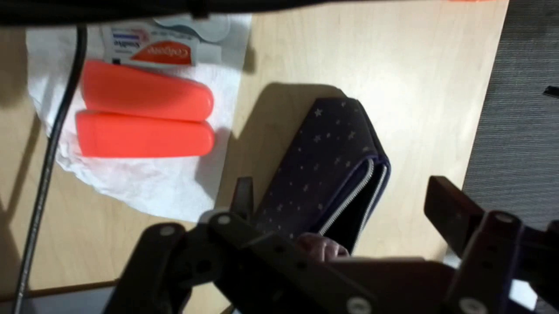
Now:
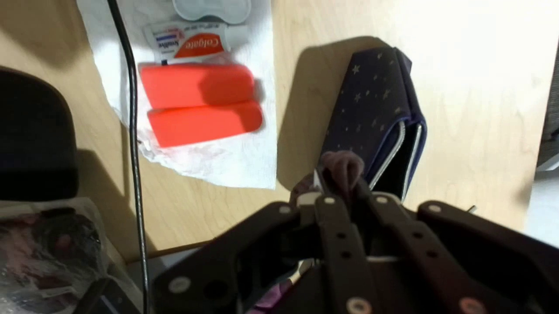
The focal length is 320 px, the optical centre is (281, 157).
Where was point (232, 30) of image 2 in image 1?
[204, 46]
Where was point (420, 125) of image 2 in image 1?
[385, 166]
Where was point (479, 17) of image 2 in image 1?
[422, 92]
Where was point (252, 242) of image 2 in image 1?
on the gripper
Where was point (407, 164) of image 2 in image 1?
[367, 205]
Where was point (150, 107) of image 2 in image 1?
[83, 107]
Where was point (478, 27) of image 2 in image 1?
[421, 100]
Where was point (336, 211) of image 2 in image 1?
on the gripper
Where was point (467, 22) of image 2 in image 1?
[413, 94]
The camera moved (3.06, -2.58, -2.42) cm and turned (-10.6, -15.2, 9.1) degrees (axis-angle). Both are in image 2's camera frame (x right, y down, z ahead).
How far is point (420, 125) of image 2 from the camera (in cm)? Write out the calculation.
In image 1: (385, 166)
Lens distortion: small
Without the rotation = (385, 166) rotated by (10.6, 15.2, -9.1) degrees = (488, 77)
Parallax in x = 488 - 420 = 68 px
Pixels from centre = 488 - 281 = 207 px
Depth = (focal length * move right - pixels from centre * move ahead) / parallax = (320 * 3.06 - 207 * (-2.42)) / 68 = (979.2 - (-500.94)) / 68 = 1480.14 / 68 = 21.8 cm
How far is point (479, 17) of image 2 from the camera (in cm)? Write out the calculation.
In image 1: (422, 92)
Lens distortion: small
Without the rotation = (422, 92) rotated by (10.6, 15.2, -9.1) degrees = (534, -27)
Parallax in x = 534 - 479 = 55 px
Pixels from centre = 534 - 281 = 253 px
Depth = (focal length * move right - pixels from centre * move ahead) / parallax = (320 * 3.06 - 253 * (-2.42)) / 55 = (979.2 - (-612.26)) / 55 = 1591.46 / 55 = 28.9 cm
